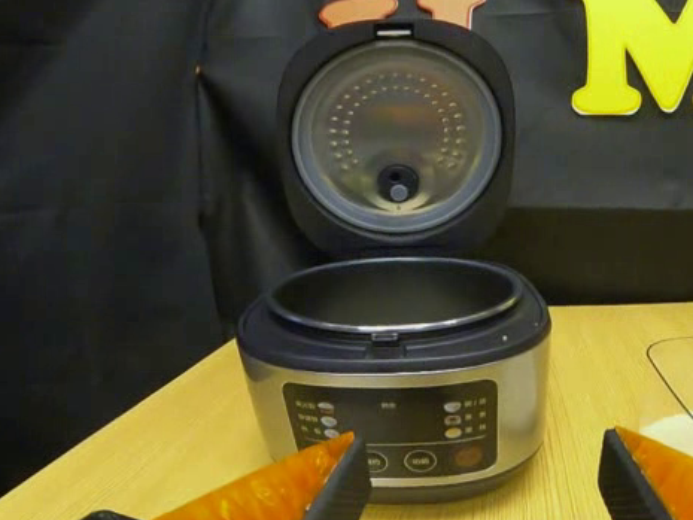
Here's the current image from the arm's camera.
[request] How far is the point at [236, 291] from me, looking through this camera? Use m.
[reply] approximately 0.922 m
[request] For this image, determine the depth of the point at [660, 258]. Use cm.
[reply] approximately 59.4 cm
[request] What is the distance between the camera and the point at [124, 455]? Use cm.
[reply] approximately 34.8 cm
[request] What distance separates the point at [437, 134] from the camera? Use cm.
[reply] approximately 40.2 cm
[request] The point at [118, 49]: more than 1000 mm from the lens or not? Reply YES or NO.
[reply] NO
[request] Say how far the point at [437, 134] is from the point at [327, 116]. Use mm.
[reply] approximately 101 mm
